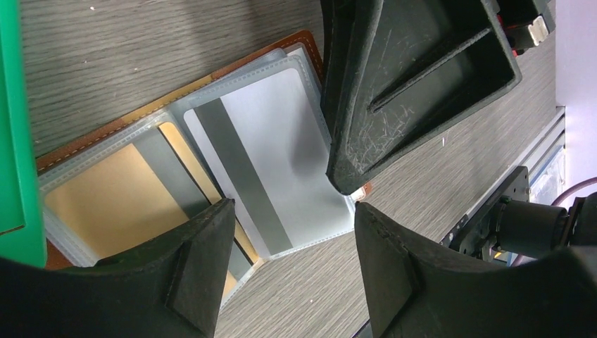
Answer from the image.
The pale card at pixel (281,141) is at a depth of 14 cm.
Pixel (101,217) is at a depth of 11 cm.
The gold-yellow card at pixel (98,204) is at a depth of 11 cm.
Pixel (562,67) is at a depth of 49 cm.
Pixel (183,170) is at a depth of 13 cm.
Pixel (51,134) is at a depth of 12 cm.
